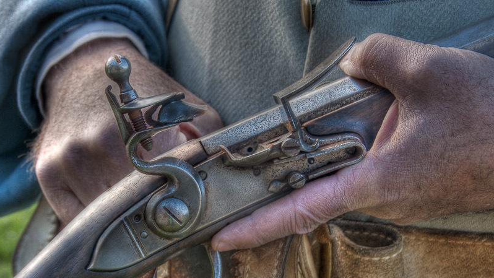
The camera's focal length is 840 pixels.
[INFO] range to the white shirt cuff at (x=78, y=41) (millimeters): 574
